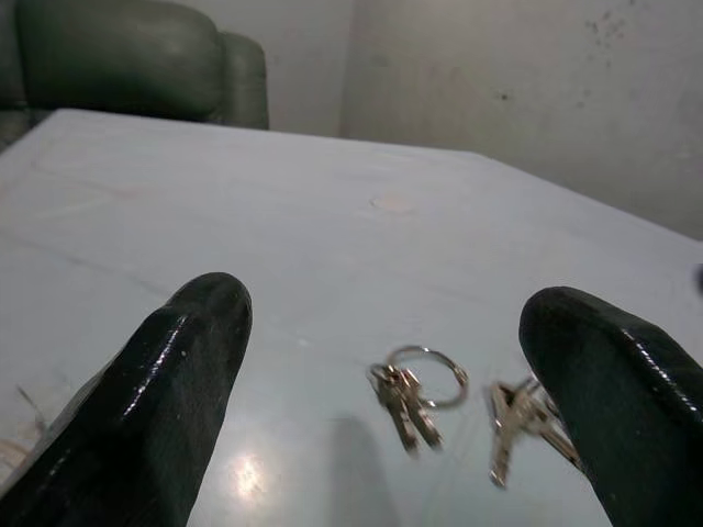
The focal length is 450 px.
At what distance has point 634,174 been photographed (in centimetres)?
82.8

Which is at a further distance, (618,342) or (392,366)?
(392,366)

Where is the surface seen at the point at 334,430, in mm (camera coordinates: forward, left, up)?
(188, 10, -73)

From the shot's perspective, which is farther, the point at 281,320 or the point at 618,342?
the point at 281,320

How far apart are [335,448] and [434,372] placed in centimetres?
7.5

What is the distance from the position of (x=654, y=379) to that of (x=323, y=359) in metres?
0.179

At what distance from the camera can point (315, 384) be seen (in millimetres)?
212

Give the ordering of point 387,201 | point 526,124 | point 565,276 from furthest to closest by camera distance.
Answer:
1. point 526,124
2. point 387,201
3. point 565,276

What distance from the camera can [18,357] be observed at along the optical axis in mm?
194

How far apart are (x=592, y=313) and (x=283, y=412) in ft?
0.479

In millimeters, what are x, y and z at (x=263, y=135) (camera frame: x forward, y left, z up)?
(746, 160, 207)

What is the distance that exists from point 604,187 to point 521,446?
0.802 metres

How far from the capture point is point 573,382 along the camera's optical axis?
8.3 cm

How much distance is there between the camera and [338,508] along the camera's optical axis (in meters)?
0.157

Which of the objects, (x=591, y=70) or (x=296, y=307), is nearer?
(x=296, y=307)

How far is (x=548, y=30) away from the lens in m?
0.916

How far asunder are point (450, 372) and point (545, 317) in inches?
5.93

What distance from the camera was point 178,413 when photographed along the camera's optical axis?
0.066 metres

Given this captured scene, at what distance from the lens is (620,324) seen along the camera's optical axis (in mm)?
75

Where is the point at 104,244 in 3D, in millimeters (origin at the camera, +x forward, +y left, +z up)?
(307, 177, 10)

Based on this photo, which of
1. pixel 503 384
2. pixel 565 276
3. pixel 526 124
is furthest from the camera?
pixel 526 124

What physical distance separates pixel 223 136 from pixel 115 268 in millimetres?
467

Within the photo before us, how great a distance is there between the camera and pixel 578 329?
83 mm
